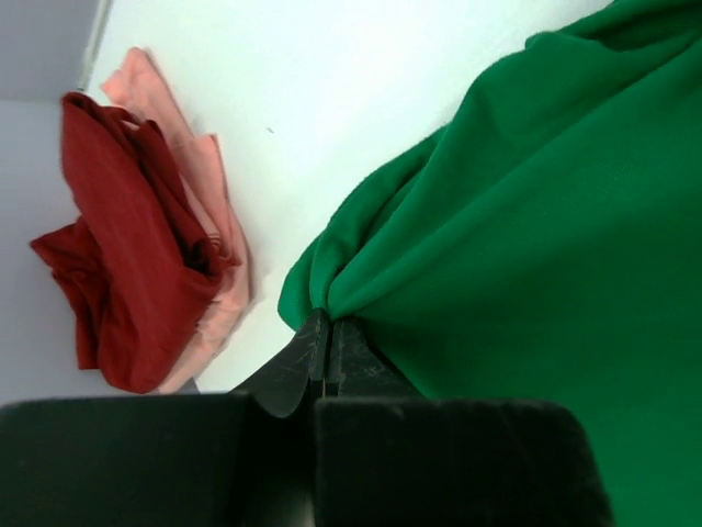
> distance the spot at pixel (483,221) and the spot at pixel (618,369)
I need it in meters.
0.083 m
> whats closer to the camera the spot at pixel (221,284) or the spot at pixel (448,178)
the spot at pixel (448,178)
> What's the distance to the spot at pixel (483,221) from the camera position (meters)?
0.151 m
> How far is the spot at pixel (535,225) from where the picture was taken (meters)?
0.153 m
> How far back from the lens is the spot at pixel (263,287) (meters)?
0.358 m
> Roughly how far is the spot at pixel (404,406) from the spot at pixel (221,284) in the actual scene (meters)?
0.310 m
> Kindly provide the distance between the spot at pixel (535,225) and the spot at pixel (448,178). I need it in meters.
0.036 m
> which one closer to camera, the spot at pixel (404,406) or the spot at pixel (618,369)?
the spot at pixel (404,406)
